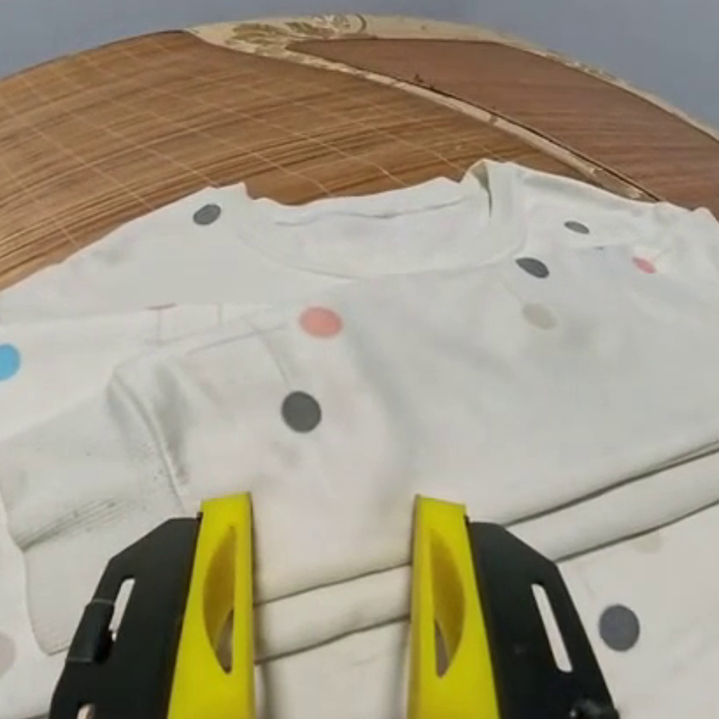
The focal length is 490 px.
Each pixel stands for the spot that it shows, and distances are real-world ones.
[request] Compute the norm of the vector from the spot at pixel (298, 172) to the spot at pixel (197, 176).
[reply] 10 cm.
[request] Which one is less deep in the scene, the spot at pixel (656, 281) or the spot at pixel (298, 172)?
[reply] The spot at pixel (656, 281).
[request] Am I right that the spot at pixel (574, 104) is closer to the camera than the spot at pixel (197, 176), or not?
[reply] No.
[request] distance camera the spot at pixel (432, 423)
[reply] 25 cm.
[request] what is distance between the spot at pixel (581, 225) and the spot at pixel (656, 281)
[reply] 10 cm.
[request] how about the spot at pixel (581, 225), is it farther than 60 cm from the camera
[reply] No.
